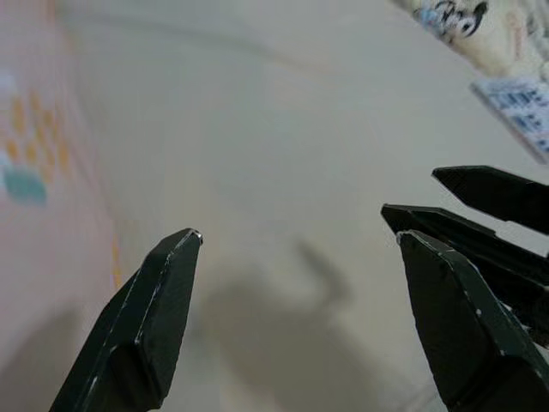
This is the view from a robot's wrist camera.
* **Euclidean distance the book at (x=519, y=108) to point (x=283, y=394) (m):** 0.726
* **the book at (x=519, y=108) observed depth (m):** 0.676
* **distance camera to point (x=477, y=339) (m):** 0.068
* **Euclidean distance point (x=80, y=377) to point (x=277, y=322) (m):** 0.195
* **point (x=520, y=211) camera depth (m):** 0.141
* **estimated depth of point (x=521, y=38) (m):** 0.994
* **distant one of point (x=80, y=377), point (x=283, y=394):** point (x=283, y=394)
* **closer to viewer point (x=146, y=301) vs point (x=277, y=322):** point (x=146, y=301)
